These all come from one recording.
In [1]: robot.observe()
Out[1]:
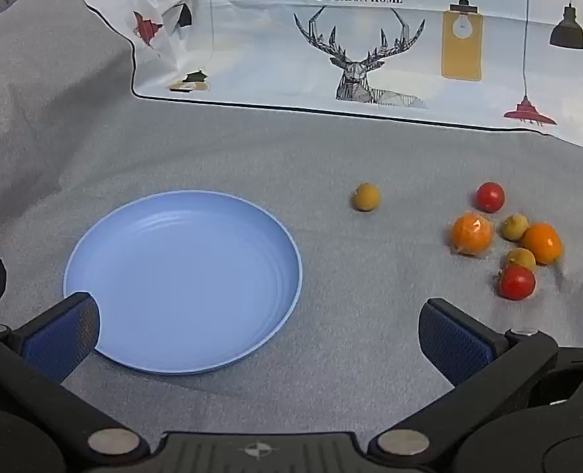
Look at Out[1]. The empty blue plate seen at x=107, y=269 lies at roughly 0.409 meters from the camera.
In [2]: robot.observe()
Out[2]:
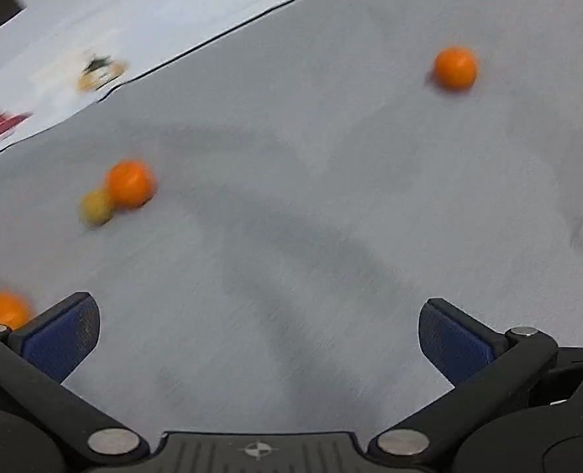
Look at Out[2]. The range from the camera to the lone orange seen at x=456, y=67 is 0.371 meters.
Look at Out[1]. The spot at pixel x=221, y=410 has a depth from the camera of 0.330 meters.
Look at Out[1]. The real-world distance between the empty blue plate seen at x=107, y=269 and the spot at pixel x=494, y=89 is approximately 0.562 meters.
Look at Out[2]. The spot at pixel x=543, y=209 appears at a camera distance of 0.296 meters.
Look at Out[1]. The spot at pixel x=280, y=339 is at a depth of 0.379 meters.
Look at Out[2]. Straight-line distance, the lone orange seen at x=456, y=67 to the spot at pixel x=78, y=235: 0.330 meters.
